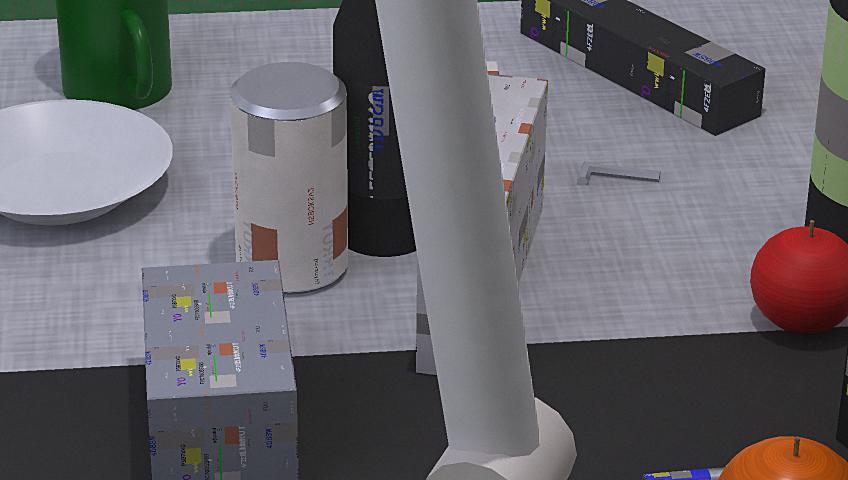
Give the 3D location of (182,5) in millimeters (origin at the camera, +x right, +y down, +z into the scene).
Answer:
(-314, -305, 3071)

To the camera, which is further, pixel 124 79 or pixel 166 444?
pixel 124 79

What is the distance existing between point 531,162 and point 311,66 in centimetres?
14.1

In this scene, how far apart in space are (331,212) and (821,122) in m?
0.294

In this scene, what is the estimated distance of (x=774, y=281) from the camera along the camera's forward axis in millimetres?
1316

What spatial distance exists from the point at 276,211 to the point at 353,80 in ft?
0.289

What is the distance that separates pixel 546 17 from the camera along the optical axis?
163.5 cm

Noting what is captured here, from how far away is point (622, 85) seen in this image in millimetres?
1596

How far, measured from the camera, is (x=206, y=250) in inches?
55.68

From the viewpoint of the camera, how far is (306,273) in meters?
1.363

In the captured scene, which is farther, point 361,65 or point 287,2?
point 287,2

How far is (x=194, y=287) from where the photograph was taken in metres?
1.264

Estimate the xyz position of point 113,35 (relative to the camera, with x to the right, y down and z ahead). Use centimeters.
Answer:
(-20.1, -13.3, 153.1)

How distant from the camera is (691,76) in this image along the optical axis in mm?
1538

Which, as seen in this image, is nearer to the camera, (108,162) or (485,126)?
(485,126)

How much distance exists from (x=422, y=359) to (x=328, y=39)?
1.360 feet

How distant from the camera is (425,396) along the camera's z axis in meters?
1.289
